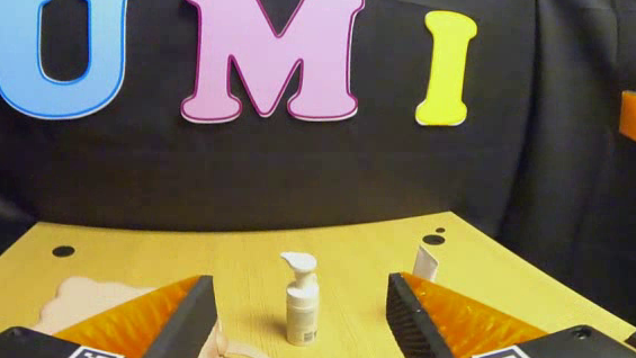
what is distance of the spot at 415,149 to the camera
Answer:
82.4 centimetres.
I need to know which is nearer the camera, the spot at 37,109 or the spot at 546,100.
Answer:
The spot at 37,109.
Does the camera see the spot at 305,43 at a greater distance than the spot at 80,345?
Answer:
Yes.
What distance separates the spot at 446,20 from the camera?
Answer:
70.7 centimetres.
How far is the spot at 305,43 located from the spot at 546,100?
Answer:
67.4 centimetres.
